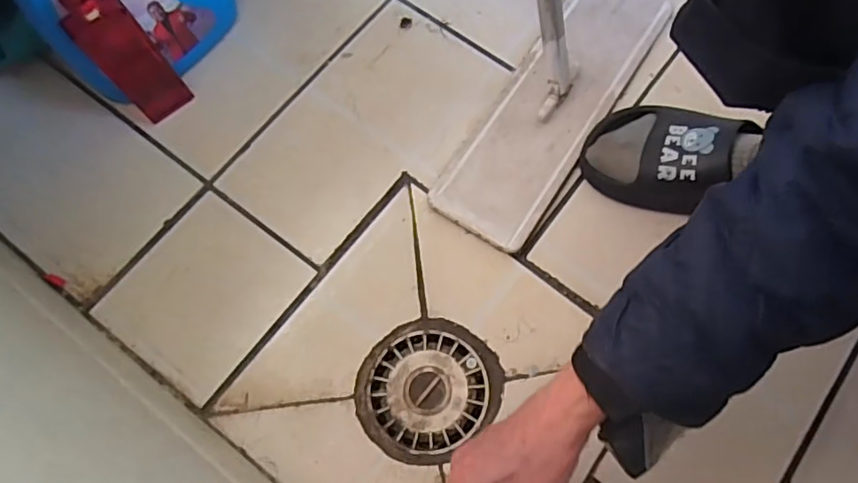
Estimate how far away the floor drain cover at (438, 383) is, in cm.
54.0
